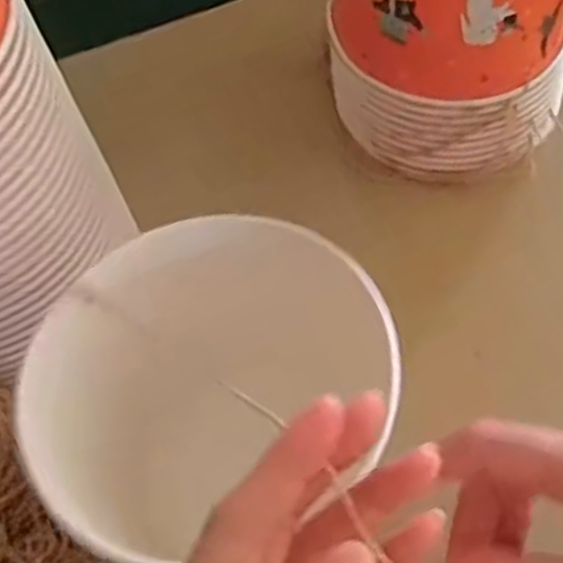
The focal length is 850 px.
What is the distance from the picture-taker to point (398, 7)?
1.549 ft

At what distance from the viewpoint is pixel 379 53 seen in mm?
507

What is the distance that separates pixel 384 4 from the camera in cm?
47.9

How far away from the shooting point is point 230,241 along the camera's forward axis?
407 millimetres

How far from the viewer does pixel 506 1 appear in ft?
1.496

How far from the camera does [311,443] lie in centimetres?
24.2

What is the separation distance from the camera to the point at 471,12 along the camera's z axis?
0.457 meters
